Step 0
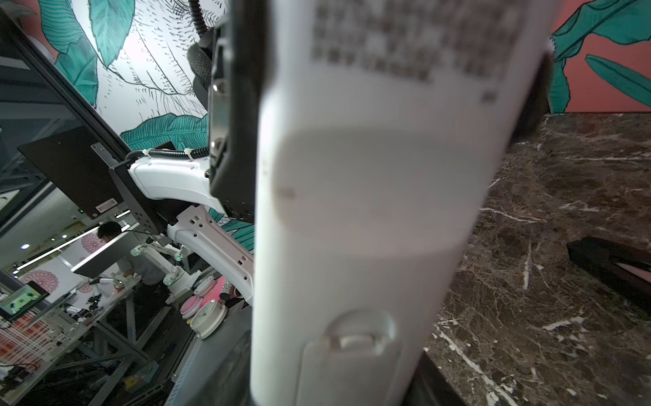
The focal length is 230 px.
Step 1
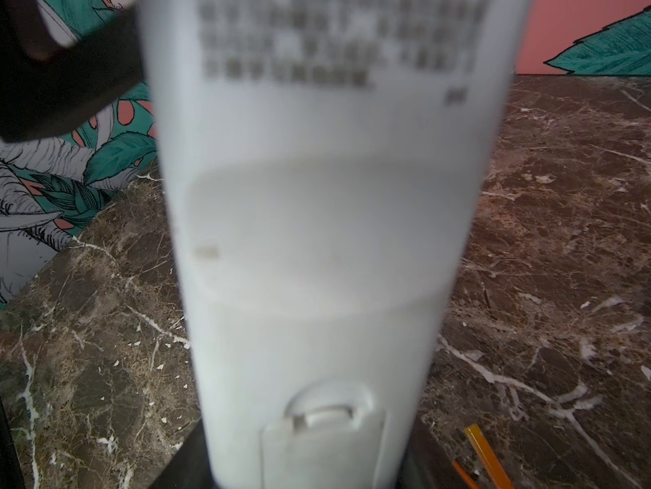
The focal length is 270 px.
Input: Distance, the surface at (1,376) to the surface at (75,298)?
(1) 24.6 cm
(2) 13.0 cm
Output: (2) 13.0 cm
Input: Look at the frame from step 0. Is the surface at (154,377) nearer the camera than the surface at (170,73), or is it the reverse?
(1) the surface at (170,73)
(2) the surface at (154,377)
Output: (1) the surface at (170,73)
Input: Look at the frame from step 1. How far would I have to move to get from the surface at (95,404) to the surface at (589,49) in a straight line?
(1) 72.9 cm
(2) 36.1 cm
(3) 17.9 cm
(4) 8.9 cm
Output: (1) 72.9 cm
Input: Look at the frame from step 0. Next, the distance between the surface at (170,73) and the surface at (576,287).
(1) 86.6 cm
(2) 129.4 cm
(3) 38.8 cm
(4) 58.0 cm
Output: (1) 86.6 cm
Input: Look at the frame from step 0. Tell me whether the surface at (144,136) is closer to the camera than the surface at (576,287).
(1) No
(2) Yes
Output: (1) No
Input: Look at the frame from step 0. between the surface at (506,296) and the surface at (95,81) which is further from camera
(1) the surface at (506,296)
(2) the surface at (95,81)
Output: (2) the surface at (95,81)
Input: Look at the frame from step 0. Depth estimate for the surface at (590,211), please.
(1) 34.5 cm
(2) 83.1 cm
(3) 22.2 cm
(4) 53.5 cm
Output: (1) 34.5 cm
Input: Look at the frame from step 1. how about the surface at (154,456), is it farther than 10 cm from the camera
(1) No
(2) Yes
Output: (1) No
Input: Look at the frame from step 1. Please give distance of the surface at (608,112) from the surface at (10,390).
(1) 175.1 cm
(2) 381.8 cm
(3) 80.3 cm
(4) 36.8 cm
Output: (3) 80.3 cm
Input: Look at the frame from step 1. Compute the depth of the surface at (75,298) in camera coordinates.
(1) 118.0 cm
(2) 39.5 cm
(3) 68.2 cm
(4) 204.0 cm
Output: (2) 39.5 cm
